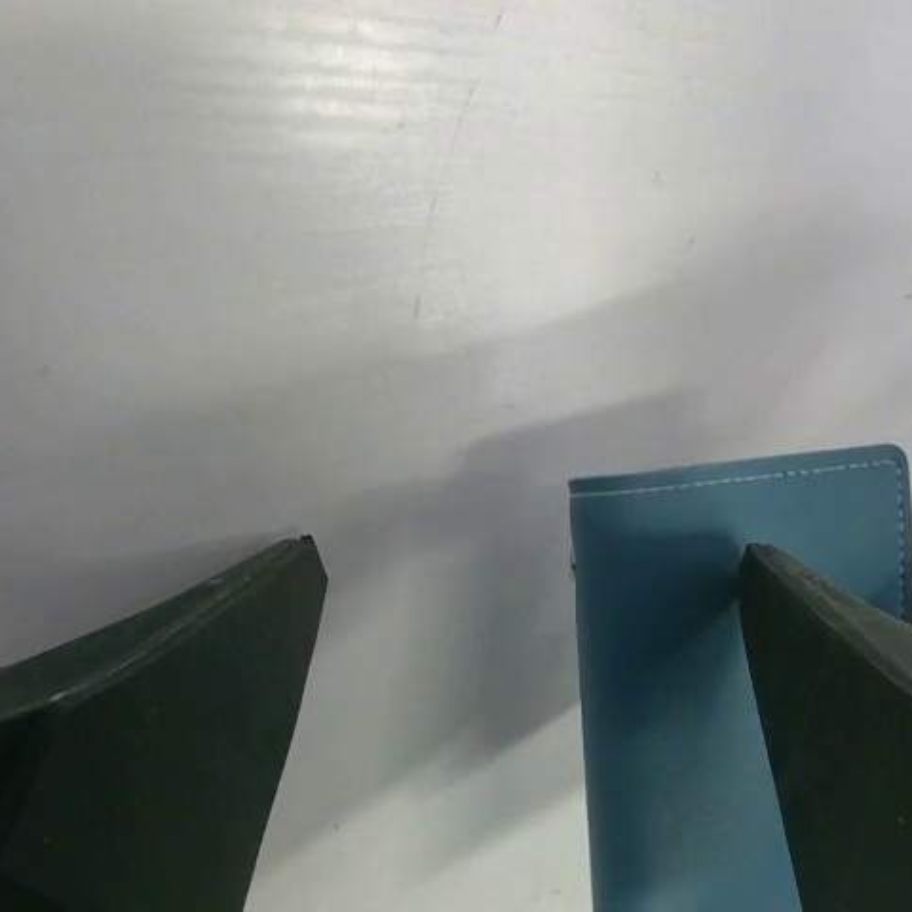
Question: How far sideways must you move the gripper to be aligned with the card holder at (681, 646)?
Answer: right: 2.8 centimetres

